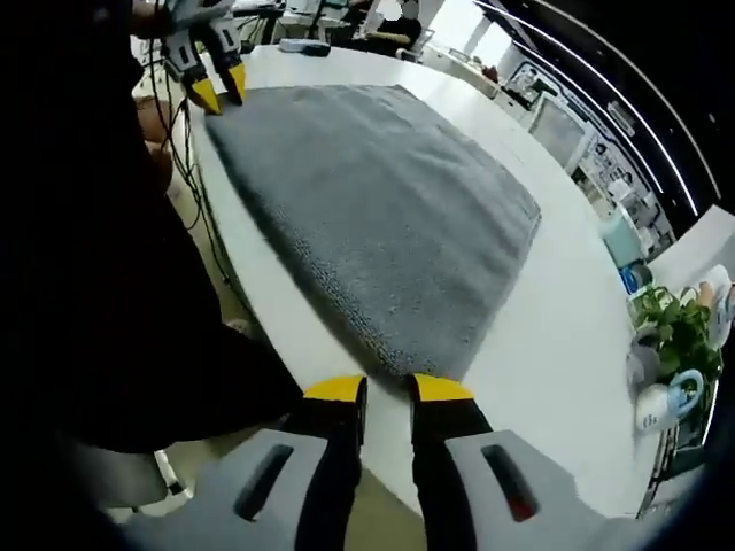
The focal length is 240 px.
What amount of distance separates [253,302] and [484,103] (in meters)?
0.92

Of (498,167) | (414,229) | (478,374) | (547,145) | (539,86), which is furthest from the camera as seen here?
(539,86)

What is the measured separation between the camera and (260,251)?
13.3cm

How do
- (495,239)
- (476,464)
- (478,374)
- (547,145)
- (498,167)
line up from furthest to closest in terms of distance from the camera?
(547,145) > (498,167) > (495,239) > (478,374) > (476,464)

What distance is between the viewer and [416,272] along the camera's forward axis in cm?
16.0

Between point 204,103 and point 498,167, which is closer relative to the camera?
point 204,103

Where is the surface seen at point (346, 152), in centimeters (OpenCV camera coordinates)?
(-3.2, -10.1, 19.6)

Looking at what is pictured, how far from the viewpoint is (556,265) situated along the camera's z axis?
27.3 centimetres

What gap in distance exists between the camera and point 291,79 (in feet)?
0.85

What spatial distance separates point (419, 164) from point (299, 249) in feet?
0.52

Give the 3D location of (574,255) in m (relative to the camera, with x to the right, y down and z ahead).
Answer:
(0.343, -0.020, 0.331)

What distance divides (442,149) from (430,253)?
6.81 inches

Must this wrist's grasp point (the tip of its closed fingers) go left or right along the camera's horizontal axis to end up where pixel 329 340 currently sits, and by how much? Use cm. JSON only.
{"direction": "left", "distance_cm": 4.0}

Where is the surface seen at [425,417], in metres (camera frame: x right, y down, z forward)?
(0.015, 0.052, 0.071)

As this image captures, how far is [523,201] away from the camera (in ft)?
0.99

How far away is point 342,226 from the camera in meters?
0.16

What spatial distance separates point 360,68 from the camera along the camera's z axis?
0.38 metres

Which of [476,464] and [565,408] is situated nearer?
[476,464]

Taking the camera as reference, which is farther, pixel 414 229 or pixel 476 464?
pixel 414 229

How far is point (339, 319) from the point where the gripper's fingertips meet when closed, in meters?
0.04

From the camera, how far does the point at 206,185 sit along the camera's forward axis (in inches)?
5.38

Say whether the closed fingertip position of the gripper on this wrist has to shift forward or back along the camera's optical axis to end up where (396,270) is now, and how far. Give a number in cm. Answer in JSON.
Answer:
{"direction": "forward", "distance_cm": 2.7}

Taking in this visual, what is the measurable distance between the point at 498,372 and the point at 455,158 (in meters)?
0.24

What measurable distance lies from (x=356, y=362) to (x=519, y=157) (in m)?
0.55

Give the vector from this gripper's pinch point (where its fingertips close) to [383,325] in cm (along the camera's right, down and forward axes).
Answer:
(-1.1, -2.2, 0.5)

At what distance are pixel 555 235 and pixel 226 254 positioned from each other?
0.43m

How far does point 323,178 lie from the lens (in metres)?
0.17
